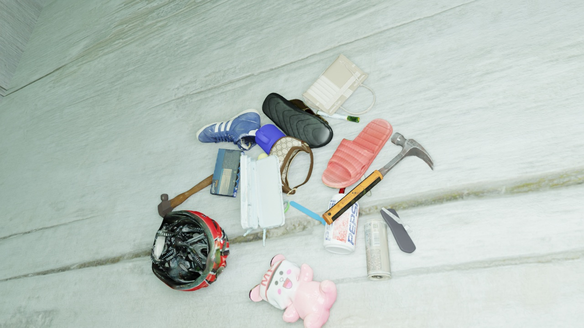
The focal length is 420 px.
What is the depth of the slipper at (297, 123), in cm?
127.4
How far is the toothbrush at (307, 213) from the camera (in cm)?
113.8
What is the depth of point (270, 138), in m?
1.224
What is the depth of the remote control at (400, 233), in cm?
98.6
